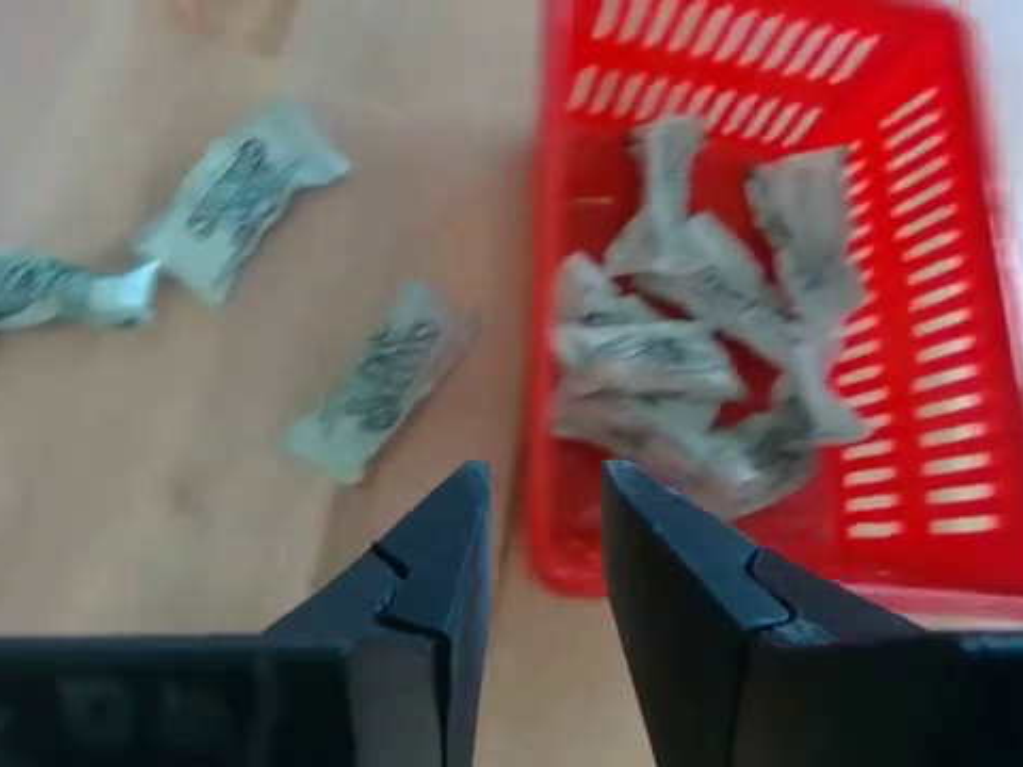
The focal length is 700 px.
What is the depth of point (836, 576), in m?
0.17
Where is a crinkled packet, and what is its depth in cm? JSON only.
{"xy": [26, 288], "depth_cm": 15.9}
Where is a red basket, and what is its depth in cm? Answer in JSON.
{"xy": [917, 523], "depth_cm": 16.6}
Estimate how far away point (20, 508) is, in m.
0.16
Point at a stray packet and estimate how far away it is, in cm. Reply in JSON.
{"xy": [273, 158], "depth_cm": 18.4}
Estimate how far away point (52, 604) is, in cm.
15.2
